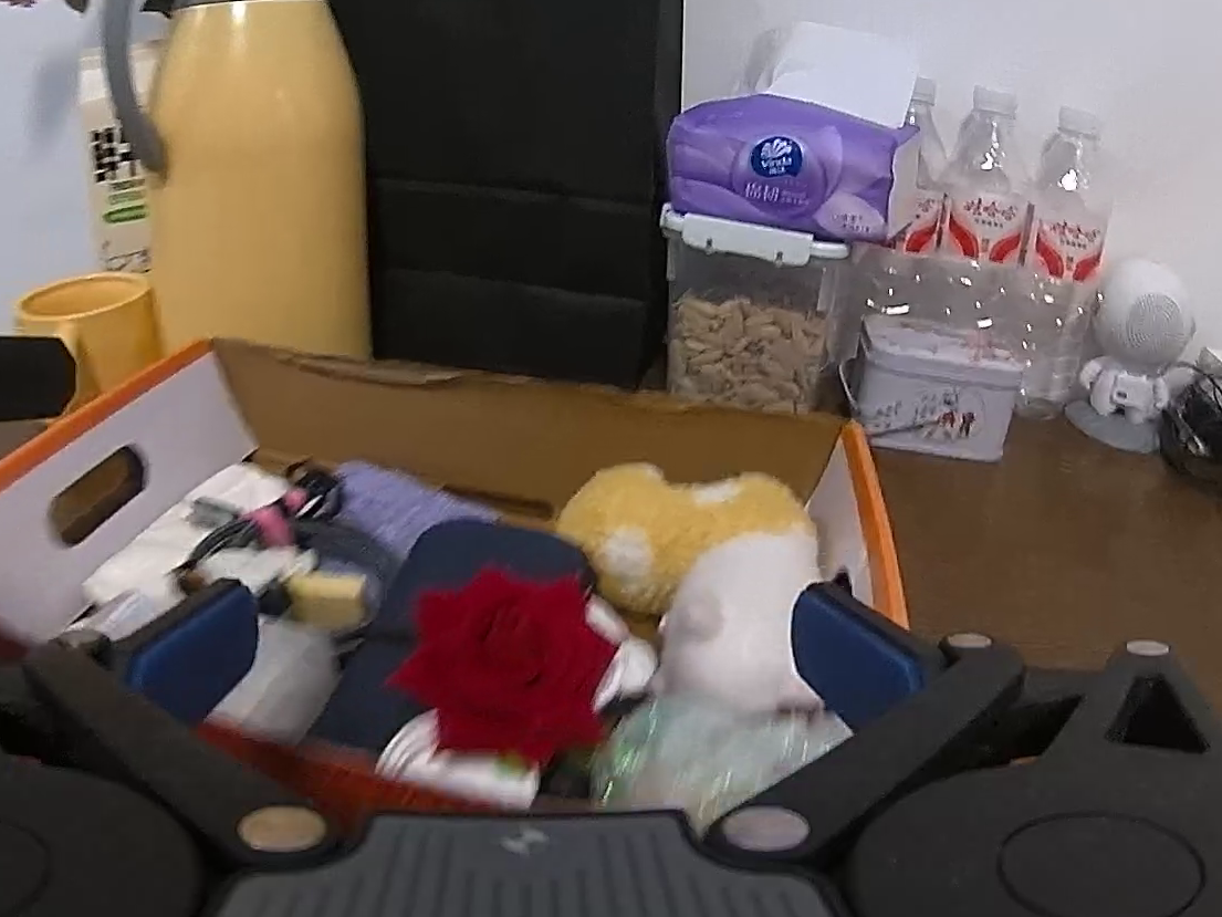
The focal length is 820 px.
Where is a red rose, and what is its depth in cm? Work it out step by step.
Position in the image: (510, 660)
Edge pixels: (415, 650), (602, 677)
Size in the image = √((602 - 415)² + (677 - 650)²) = 189 px
True size ≈ 5.0 cm
Depth = focal length × true size / size in the image = 820 × 5.0 / 189 = 21.7 cm
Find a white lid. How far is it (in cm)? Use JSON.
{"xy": [909, 346], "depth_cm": 46.5}
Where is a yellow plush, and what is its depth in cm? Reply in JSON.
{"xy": [638, 525], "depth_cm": 30.8}
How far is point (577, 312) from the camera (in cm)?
53.2
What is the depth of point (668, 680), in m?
0.239
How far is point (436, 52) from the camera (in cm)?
50.8
